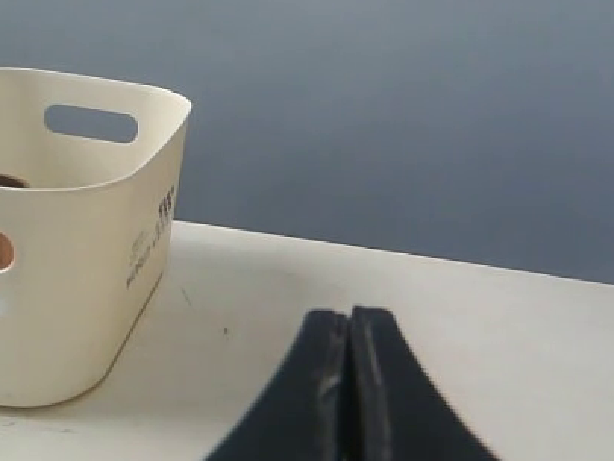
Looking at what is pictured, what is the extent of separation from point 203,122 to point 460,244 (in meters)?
0.39

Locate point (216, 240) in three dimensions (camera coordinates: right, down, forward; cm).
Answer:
(-8.3, 0.9, 69.5)

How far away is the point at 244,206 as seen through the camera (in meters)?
1.03

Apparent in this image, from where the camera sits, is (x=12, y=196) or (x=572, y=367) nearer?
(x=12, y=196)

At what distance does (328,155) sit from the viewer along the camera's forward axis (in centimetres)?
99.7

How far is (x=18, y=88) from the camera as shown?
23.96 inches

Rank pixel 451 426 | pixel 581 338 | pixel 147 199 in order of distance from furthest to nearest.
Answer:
pixel 581 338, pixel 147 199, pixel 451 426

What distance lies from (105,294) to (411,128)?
0.61 metres

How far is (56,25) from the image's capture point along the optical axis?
0.94 m

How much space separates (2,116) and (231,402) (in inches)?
11.89

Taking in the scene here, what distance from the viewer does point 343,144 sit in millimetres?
990

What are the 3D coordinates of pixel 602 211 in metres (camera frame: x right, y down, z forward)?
(0.409, -0.026, 1.016)

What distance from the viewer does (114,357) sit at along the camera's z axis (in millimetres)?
510

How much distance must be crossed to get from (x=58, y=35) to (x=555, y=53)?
632mm

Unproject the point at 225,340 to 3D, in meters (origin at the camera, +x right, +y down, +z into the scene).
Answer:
(-0.058, 0.078, 0.553)

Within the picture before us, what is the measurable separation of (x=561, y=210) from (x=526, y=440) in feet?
1.94

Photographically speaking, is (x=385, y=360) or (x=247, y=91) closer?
(x=385, y=360)

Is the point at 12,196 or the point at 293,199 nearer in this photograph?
the point at 12,196

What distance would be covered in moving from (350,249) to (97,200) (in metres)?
0.34

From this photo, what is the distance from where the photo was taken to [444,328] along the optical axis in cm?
60.2

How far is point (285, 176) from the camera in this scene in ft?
3.31

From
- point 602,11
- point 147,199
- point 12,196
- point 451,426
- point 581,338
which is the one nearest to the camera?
point 451,426

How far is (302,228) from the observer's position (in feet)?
3.41
